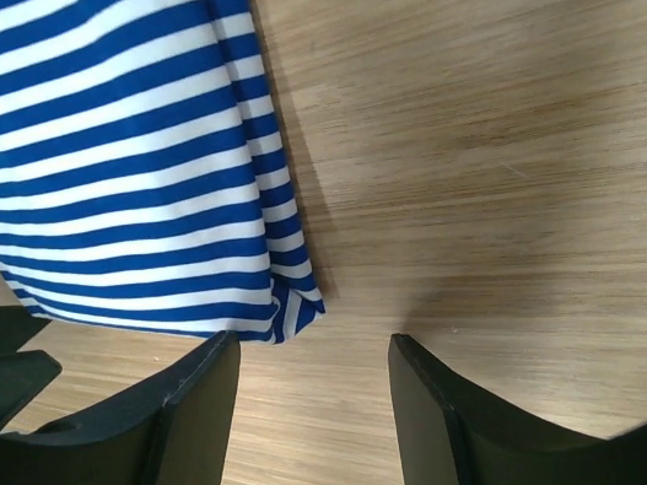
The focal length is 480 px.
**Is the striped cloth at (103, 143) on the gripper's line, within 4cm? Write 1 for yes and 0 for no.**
0

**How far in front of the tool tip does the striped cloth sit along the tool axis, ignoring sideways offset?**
Around 3.7cm.

